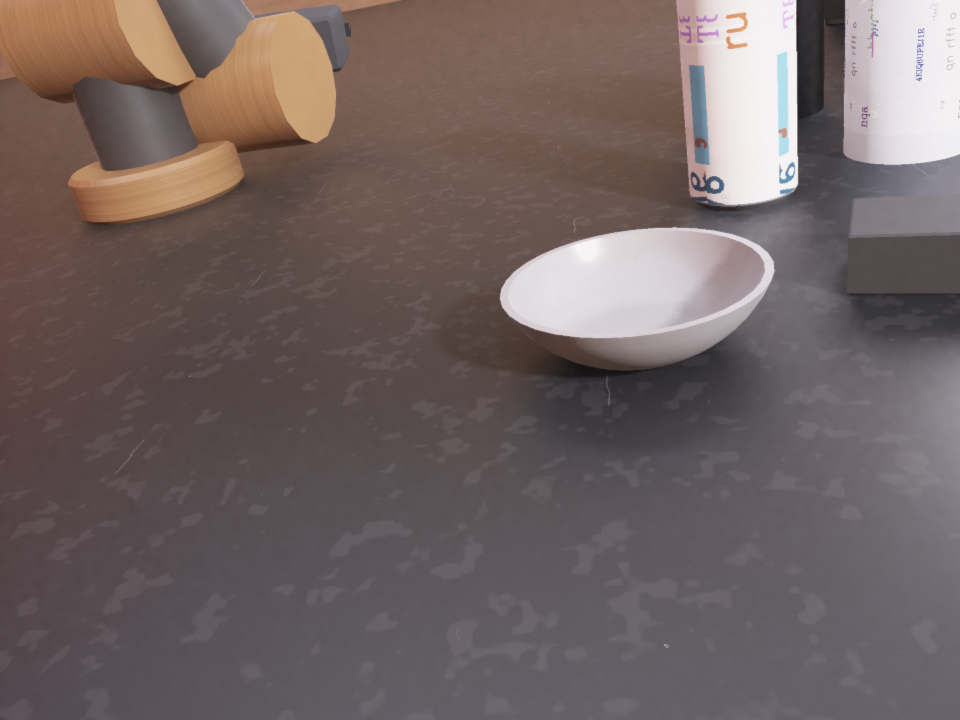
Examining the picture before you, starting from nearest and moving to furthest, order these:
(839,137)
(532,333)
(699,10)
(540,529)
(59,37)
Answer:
(540,529), (532,333), (699,10), (839,137), (59,37)

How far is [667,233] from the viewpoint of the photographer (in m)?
0.336

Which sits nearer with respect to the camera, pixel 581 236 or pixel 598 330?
pixel 598 330

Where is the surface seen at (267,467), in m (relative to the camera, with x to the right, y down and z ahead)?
(-0.072, 0.036, 0.281)

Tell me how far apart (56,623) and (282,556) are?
0.206 feet

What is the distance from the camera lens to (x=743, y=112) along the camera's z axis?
389 mm

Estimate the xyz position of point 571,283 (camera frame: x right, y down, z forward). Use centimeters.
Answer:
(3.7, -3.1, 33.8)

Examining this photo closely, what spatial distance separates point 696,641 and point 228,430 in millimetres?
193

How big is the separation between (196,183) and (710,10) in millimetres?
411

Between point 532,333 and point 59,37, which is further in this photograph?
point 59,37

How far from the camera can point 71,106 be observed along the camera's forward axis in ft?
5.017

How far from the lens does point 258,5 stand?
2673 millimetres

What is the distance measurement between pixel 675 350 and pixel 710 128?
0.177 meters

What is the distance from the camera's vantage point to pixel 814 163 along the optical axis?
46.1 cm

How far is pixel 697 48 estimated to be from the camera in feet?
1.269

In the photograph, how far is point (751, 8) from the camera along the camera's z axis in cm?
36.8

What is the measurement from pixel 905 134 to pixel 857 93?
0.033m

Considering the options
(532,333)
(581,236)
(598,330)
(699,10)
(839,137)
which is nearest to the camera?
(532,333)

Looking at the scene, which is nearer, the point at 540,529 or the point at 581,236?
the point at 540,529

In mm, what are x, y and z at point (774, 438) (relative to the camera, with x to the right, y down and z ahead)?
(86, 23, 244)

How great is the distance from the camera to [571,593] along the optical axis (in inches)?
8.01

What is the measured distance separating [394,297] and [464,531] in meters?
0.186

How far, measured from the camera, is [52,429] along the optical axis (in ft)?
1.109
